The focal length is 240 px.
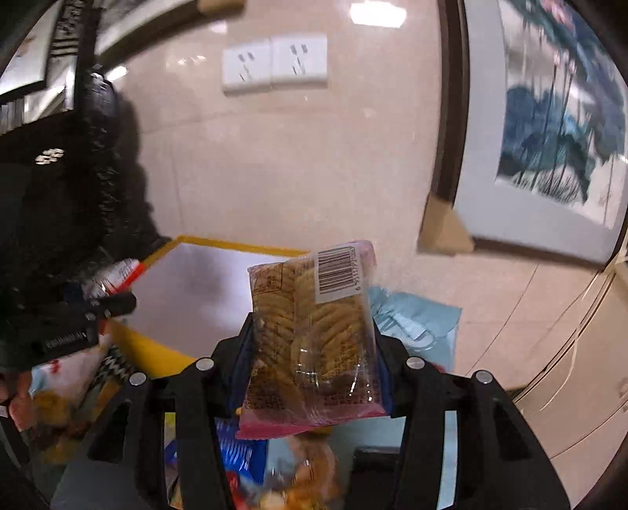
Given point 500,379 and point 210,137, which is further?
point 500,379

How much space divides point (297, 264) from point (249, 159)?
31.9cm

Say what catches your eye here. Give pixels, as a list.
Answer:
- clear pink-edged cracker pack [310,330]

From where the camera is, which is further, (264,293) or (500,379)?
(500,379)

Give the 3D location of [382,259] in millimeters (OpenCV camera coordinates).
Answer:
(130, 5, 431)

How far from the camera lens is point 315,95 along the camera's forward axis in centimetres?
30.5

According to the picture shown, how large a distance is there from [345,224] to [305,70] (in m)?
0.266

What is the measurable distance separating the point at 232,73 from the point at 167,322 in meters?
0.439

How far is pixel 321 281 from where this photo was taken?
11.1 cm

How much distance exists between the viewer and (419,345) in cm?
35.0

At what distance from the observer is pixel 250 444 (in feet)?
0.638

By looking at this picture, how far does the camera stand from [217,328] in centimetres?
36.6

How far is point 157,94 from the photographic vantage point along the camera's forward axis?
0.321 m

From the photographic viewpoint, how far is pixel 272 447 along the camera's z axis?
0.213 m

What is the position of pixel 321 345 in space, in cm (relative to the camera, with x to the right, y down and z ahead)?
(0.4, 3.5, 9.1)

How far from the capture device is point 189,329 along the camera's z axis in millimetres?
355
